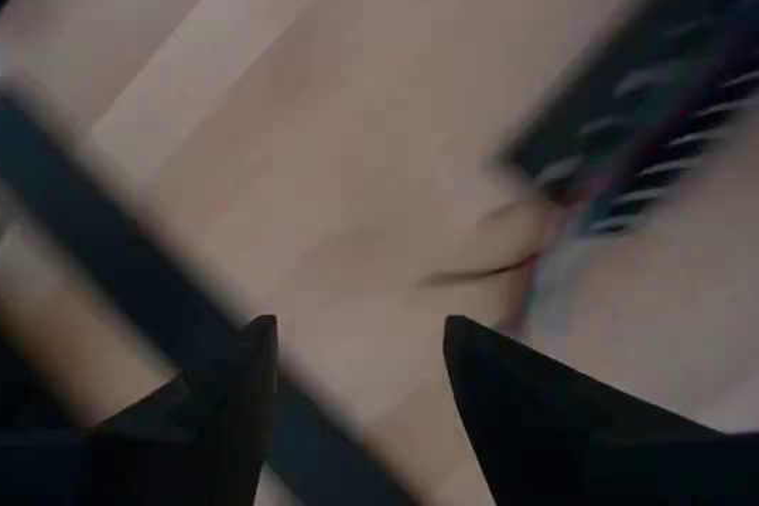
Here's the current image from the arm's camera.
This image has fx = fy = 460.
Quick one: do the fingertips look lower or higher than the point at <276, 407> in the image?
higher
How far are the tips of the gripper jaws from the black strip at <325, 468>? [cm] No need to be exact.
~15cm
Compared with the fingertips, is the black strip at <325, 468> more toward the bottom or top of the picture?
bottom
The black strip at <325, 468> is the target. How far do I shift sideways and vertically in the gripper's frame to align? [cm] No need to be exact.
1cm to the left; 13cm down
